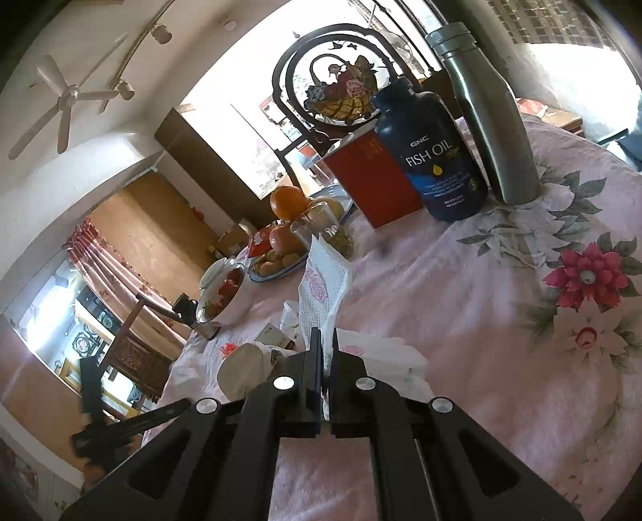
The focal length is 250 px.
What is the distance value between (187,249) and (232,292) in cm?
202.3

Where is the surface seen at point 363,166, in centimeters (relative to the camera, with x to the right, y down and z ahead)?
(5.6, -14.6, 31.5)

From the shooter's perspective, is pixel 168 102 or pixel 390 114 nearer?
pixel 390 114

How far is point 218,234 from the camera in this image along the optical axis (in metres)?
2.54

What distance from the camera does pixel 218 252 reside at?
7.745ft

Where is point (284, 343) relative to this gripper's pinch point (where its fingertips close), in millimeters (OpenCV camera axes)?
(-45, 45, 143)

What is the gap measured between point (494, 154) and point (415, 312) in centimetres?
19.6

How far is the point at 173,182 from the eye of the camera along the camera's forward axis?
2.16 m

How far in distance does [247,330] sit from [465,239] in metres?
0.37

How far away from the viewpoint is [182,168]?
2.08m

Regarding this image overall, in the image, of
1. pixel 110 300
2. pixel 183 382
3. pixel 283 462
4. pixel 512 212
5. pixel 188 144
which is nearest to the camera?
pixel 283 462

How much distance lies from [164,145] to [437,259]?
2.73 meters

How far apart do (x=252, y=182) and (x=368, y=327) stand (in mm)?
2407

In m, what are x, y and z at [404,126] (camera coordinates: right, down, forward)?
(0.086, -0.153, 0.215)

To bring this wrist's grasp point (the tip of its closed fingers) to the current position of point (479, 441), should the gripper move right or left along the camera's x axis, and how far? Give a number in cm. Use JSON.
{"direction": "right", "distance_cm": 4.4}

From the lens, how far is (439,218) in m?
0.28

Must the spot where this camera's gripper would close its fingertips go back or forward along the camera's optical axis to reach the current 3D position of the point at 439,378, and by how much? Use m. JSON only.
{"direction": "forward", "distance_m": 0.032}

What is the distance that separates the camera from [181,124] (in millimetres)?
1787

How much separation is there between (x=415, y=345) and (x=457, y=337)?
38 millimetres

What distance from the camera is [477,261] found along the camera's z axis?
0.680 ft

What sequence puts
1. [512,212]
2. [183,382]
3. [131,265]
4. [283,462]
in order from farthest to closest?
[131,265]
[183,382]
[512,212]
[283,462]

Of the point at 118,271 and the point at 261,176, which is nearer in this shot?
the point at 118,271

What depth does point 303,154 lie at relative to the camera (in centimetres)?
371.1

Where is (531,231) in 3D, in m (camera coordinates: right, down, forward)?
(0.210, -0.042, 0.179)

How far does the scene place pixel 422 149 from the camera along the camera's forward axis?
21.8cm

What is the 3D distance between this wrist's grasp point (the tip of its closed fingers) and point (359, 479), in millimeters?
125

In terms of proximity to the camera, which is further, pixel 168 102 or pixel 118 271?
pixel 168 102
